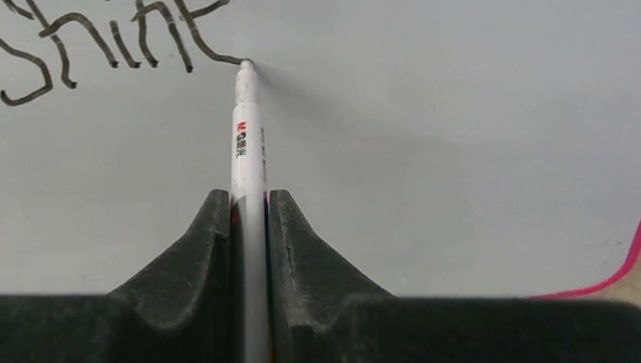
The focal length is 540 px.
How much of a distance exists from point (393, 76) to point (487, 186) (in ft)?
0.26

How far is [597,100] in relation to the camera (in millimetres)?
227

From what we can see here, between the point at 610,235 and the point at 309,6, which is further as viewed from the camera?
the point at 610,235

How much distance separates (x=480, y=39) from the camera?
200 mm

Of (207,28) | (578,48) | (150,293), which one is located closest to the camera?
(150,293)

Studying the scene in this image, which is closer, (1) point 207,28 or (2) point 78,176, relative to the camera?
(1) point 207,28

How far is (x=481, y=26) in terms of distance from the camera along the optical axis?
0.643ft

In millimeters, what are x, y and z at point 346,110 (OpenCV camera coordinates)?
(9, -28, 212)

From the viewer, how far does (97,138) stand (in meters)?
0.20

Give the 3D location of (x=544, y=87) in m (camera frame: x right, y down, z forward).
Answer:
(0.087, -0.037, 0.219)

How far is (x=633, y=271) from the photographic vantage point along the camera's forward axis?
0.35 m

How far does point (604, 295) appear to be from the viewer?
0.35m

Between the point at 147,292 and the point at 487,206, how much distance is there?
0.688 feet

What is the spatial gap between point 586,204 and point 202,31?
0.652ft

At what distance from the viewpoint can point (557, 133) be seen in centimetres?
23.6

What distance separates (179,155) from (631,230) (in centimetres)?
22.9

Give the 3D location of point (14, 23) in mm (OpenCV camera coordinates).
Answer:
(-105, -54, 169)

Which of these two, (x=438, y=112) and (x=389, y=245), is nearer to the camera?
(x=438, y=112)

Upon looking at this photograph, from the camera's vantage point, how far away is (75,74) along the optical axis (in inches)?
7.28

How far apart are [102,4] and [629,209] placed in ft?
0.84

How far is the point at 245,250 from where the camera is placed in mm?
105

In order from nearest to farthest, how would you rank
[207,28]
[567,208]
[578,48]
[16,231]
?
1. [207,28]
2. [578,48]
3. [16,231]
4. [567,208]

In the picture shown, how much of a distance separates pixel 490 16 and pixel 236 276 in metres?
0.15
